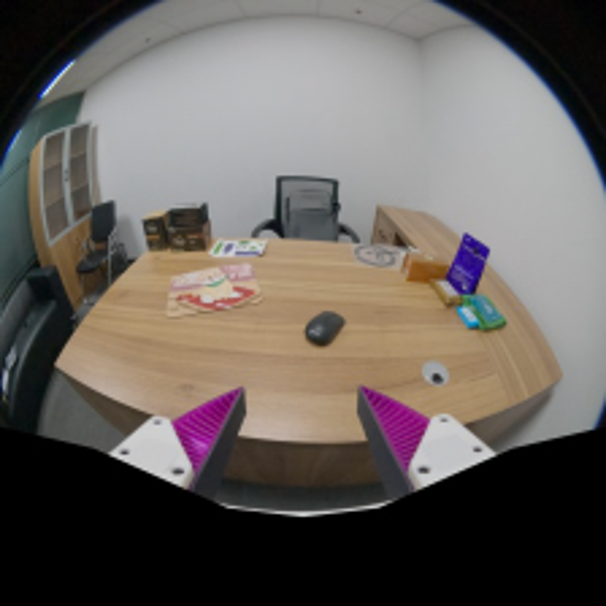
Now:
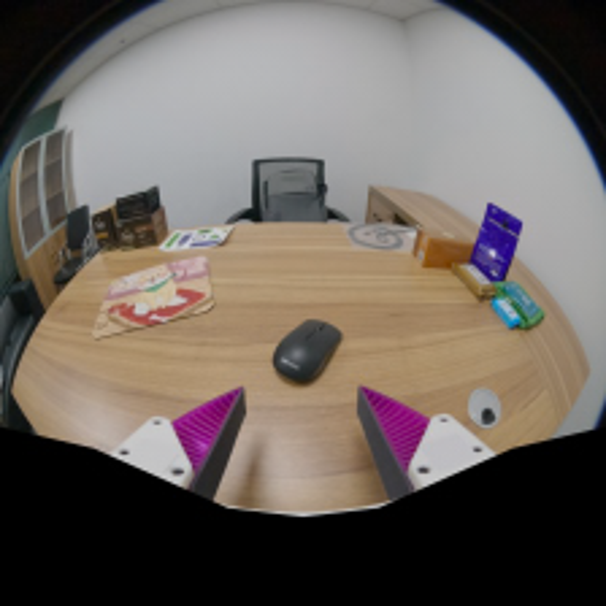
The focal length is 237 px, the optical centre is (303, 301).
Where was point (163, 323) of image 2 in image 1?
[228, 309]
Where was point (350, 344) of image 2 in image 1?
[350, 327]
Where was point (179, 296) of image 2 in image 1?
[236, 291]
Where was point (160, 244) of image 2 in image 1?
[209, 250]
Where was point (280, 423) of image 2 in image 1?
[308, 365]
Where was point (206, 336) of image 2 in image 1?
[261, 318]
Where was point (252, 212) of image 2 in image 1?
[275, 223]
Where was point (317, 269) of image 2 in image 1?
[331, 279]
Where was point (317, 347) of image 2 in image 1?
[331, 325]
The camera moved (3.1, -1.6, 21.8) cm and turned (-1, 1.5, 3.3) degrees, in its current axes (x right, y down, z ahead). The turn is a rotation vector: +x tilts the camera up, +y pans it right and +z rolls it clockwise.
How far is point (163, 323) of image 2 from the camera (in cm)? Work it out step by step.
Same point in image 1: (228, 309)
Lens distortion: too large to triangulate
Depth ≈ 33.9 cm
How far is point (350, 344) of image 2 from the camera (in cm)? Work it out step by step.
Same point in image 1: (350, 327)
Lens distortion: small
With the camera's turn undone = (350, 327) rotated by (1, -1.5, -3.3) degrees = (345, 320)
Disparity in y = 320 - 344 = -24 px
Pixels from centre = 320 - 301 = 19 px
Depth = (focal length * move down - pixels from centre * move ahead) / disparity = (237 * (-1.6) - 19 * 21.8) / (-24) = (-379.2 - 414.2) / (-24) = -793.4 / (-24) = 33.1 cm
